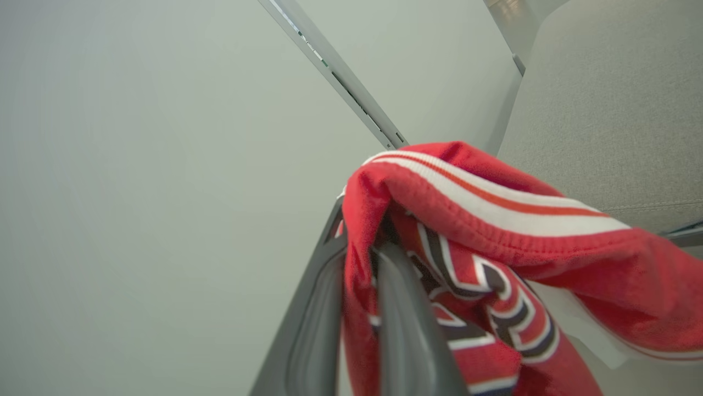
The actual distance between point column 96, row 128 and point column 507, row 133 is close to 0.85 meters.
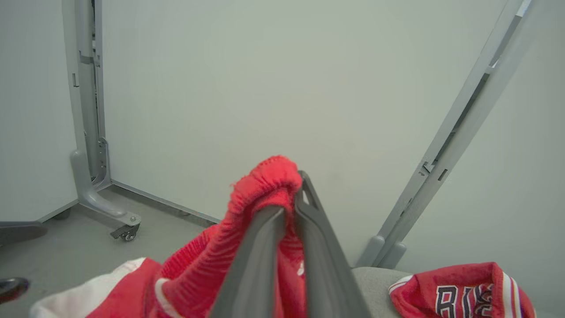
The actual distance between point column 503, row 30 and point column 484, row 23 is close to 0.04 meters.
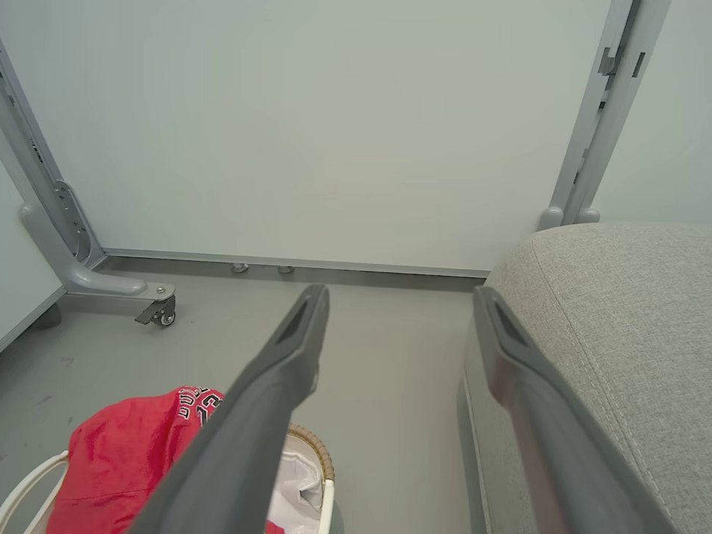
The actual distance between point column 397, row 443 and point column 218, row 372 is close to 0.34 meters.
